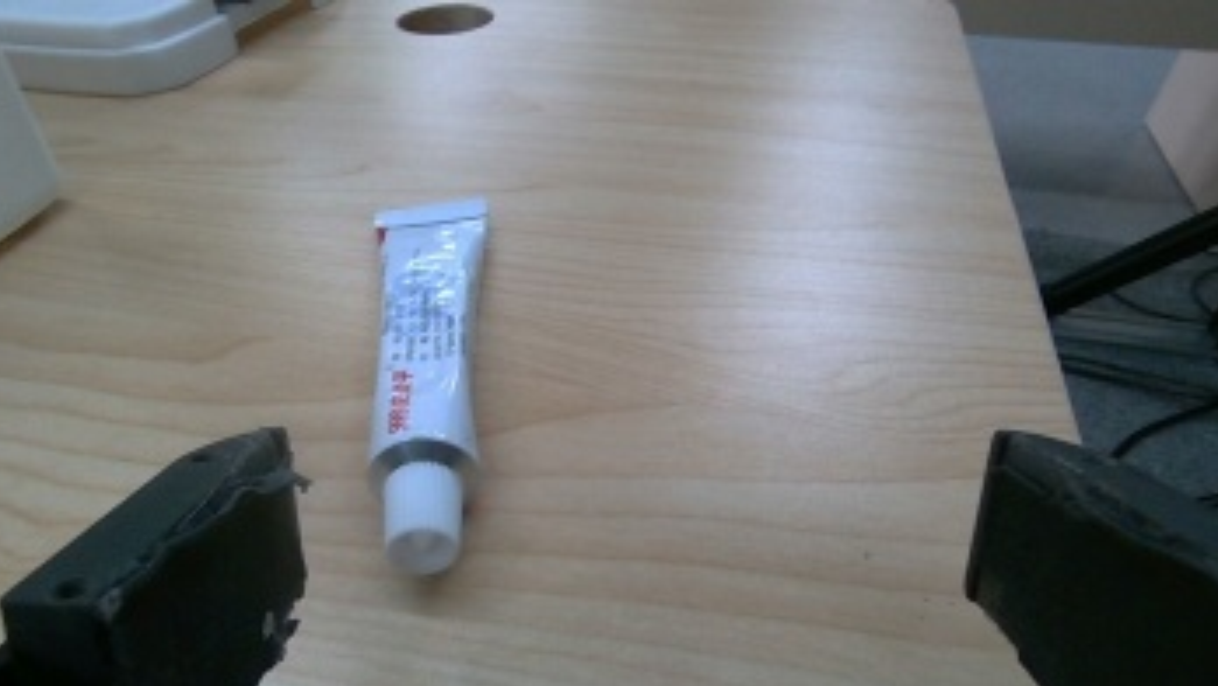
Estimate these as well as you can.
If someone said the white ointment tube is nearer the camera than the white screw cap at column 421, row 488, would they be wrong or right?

Wrong

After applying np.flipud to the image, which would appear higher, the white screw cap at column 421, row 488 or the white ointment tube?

The white screw cap

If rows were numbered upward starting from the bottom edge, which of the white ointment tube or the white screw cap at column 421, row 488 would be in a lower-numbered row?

The white screw cap

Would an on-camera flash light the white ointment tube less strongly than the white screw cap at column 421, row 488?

Yes

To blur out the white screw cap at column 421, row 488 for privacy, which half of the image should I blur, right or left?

Left

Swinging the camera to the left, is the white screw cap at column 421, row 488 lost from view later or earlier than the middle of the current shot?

Later

